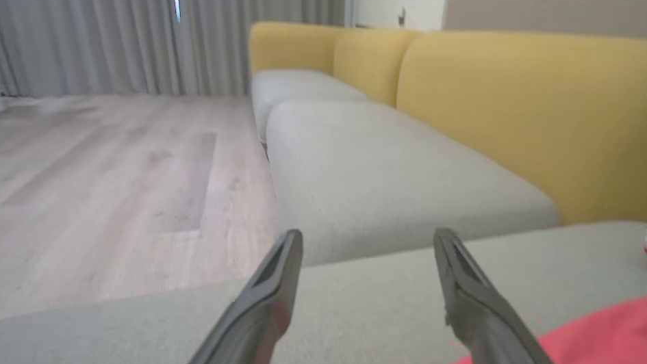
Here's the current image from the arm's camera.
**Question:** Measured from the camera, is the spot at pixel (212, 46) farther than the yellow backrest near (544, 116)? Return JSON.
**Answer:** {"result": true}

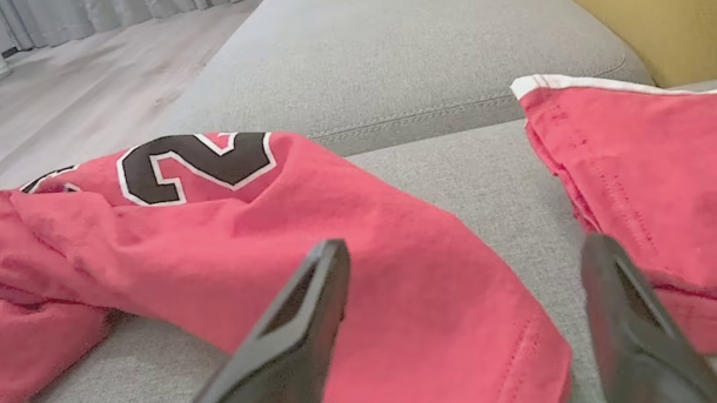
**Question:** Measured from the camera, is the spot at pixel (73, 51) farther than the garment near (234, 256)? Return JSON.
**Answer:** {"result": true}

